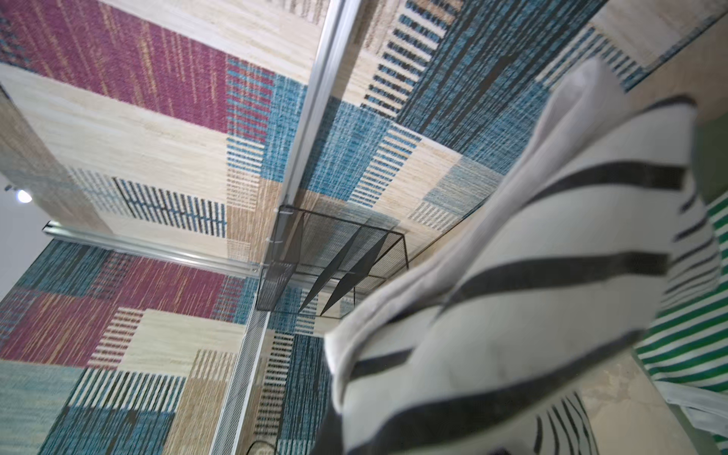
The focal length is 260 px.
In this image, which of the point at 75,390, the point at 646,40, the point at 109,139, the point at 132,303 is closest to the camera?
the point at 646,40

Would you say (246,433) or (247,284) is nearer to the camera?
(246,433)

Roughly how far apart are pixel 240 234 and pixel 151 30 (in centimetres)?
46.4

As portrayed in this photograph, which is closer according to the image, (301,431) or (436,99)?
(436,99)

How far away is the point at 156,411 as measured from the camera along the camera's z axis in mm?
617

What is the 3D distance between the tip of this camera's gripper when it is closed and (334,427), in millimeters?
33

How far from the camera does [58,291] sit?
0.647 m

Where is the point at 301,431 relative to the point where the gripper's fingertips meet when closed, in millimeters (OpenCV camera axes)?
(-164, 487, 618)

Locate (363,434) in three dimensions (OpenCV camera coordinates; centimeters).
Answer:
(0.1, 4.7, 6.1)

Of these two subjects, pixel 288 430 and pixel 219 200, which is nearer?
pixel 219 200

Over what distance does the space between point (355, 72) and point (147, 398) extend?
32.60 inches

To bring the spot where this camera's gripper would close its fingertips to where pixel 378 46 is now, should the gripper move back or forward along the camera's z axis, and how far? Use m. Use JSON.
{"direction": "forward", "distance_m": 0.237}

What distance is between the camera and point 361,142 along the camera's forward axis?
455 millimetres

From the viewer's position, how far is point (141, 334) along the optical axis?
0.673m

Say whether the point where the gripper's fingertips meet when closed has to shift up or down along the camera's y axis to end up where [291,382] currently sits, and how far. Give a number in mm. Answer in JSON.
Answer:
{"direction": "down", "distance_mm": 385}

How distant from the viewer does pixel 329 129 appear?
0.434 metres

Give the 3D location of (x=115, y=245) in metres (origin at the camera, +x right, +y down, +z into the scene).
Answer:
(-0.703, 0.053, 0.732)

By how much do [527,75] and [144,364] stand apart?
3.230ft

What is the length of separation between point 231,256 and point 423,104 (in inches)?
27.37

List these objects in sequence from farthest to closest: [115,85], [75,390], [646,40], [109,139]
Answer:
[75,390] → [109,139] → [115,85] → [646,40]

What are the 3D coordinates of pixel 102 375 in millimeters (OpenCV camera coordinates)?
(-616, 335, 610)

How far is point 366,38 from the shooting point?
32.5 centimetres

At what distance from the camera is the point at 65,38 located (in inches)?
12.66

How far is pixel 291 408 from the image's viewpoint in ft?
2.392

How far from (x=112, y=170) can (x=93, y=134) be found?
92mm

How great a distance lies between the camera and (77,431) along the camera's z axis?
21.87 inches

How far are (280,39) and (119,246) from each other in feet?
2.531
